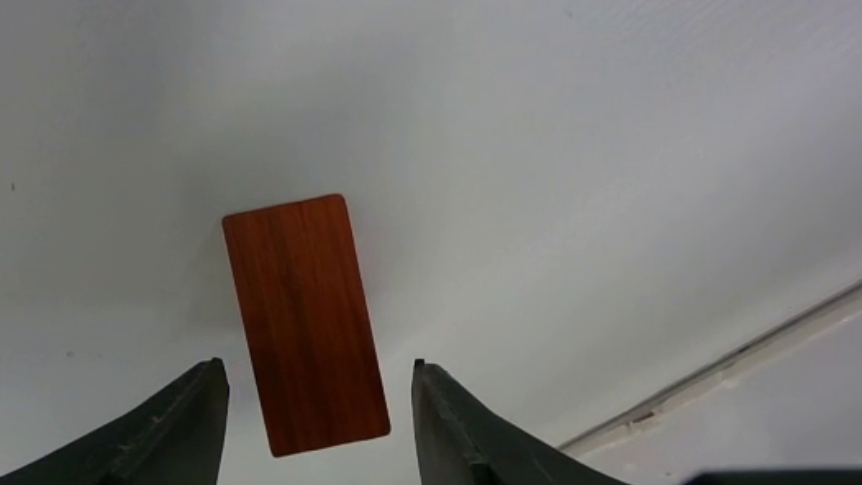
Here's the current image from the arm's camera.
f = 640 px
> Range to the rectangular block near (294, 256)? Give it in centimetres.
15.0
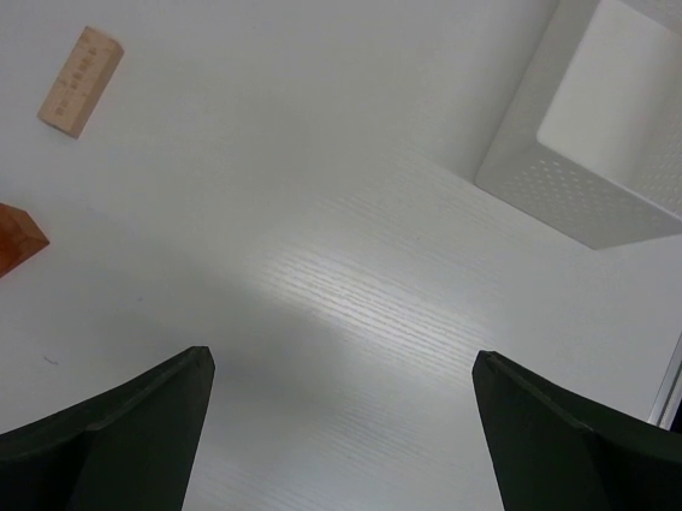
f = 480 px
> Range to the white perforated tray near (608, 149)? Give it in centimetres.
38.6
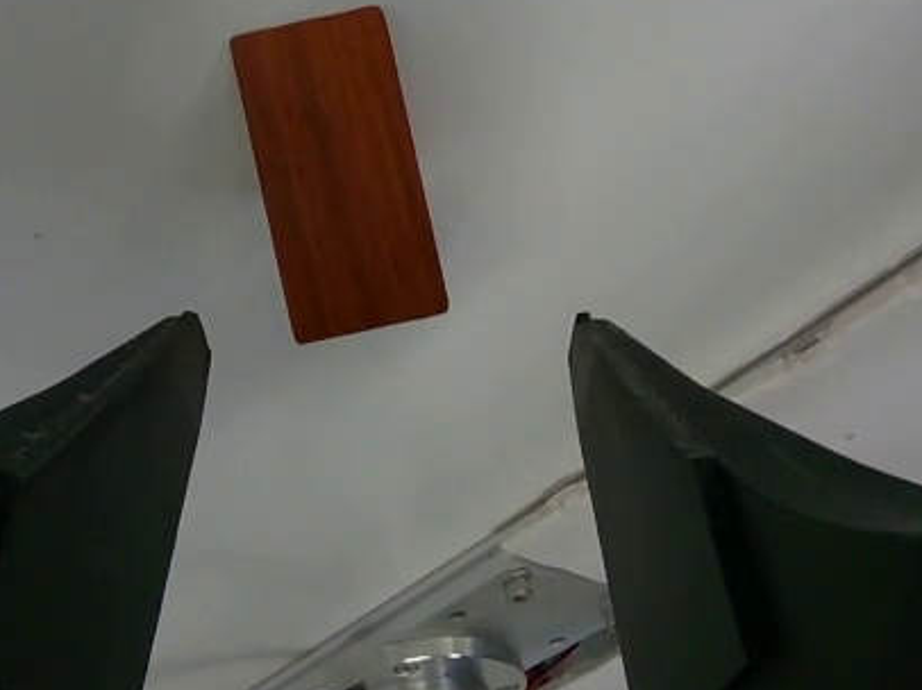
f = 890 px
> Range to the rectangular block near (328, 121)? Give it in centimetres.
16.8
